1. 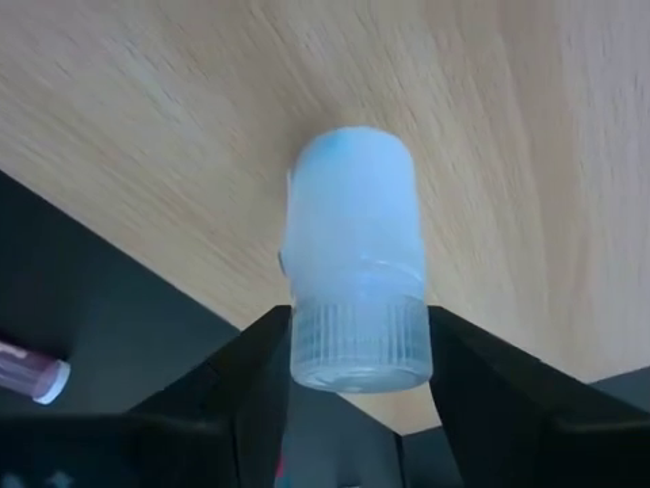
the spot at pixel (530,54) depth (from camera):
0.11 metres.
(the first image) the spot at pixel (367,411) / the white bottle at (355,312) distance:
0.21 metres.
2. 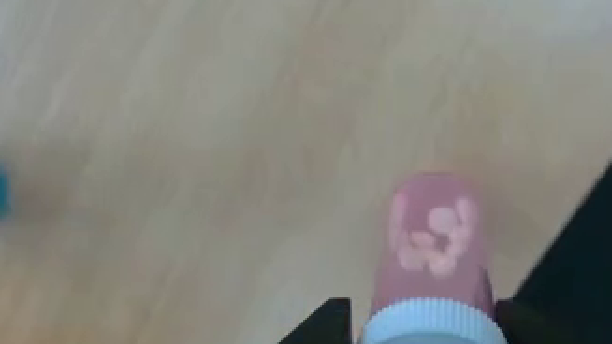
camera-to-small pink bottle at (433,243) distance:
0.12 metres.
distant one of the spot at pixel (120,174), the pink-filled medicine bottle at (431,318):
The spot at pixel (120,174).
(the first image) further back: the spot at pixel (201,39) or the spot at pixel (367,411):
The spot at pixel (367,411).
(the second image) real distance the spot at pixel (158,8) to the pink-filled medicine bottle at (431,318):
0.10 metres.
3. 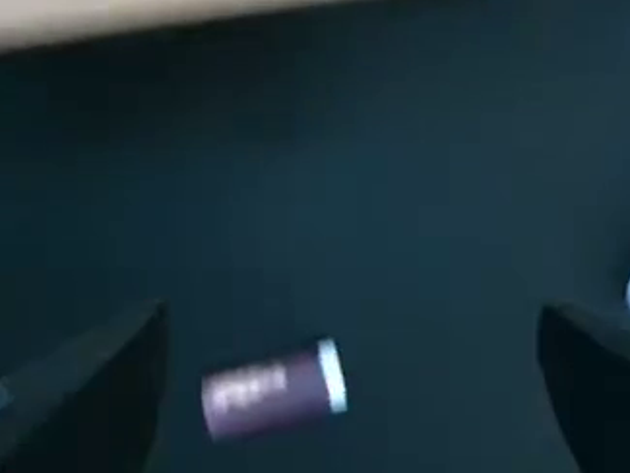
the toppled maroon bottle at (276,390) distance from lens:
0.28 metres.
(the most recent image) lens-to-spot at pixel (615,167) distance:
0.31 metres.
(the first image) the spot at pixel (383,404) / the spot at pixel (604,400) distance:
0.22 metres.
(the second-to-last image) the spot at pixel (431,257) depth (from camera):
0.12 metres.
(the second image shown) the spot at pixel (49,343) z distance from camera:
0.18 metres.
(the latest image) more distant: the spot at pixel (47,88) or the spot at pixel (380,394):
The spot at pixel (380,394).
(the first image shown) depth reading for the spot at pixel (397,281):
0.10 metres.
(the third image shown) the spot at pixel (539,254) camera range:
0.31 metres.
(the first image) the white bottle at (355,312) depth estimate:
0.09 metres.
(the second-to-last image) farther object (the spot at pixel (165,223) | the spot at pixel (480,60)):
The spot at pixel (165,223).
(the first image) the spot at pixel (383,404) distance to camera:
0.27 metres.
